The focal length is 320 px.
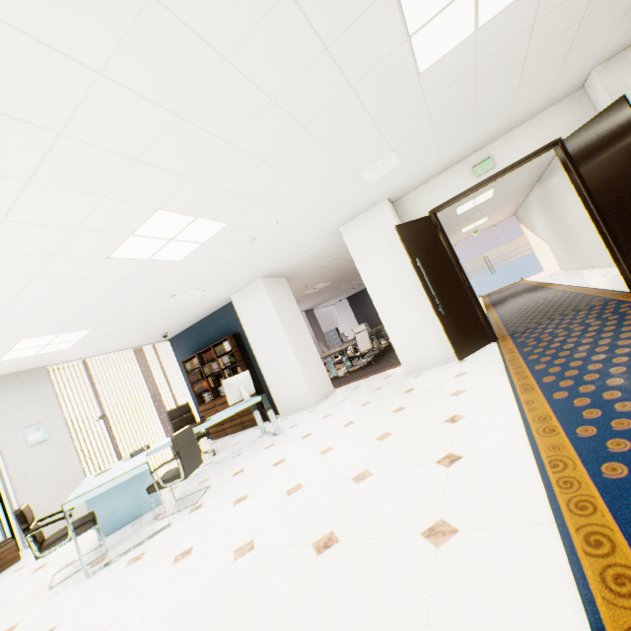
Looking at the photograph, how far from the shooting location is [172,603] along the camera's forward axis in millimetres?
2100

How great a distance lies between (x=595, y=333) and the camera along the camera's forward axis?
3.59m

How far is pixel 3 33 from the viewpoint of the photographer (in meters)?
1.40

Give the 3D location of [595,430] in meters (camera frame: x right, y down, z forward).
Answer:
(1.73, 0.71, 1.94)

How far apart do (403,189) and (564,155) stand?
2303 millimetres

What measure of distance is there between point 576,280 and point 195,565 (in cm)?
975

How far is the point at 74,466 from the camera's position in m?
6.15

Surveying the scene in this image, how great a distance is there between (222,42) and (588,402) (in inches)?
133

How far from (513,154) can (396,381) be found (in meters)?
4.11

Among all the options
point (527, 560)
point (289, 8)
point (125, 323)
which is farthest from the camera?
point (125, 323)

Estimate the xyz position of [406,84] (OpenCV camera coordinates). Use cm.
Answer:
(83, -210, 286)

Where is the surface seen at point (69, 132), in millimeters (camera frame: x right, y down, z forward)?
(-1529, -1137, 1961)

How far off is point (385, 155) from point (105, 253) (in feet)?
11.4

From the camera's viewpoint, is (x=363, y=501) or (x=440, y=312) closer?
(x=363, y=501)

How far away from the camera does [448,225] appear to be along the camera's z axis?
10.4 m

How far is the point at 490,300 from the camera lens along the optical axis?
12.3 m

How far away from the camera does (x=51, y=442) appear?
602 cm

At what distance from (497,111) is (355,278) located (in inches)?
355

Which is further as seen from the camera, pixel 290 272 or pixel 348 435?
pixel 290 272

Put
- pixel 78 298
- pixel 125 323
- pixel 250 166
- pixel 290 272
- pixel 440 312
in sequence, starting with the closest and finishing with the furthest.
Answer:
pixel 250 166 < pixel 78 298 < pixel 440 312 < pixel 125 323 < pixel 290 272

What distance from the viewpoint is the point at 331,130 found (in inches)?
120

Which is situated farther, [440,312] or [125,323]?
[125,323]

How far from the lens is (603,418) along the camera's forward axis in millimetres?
2021
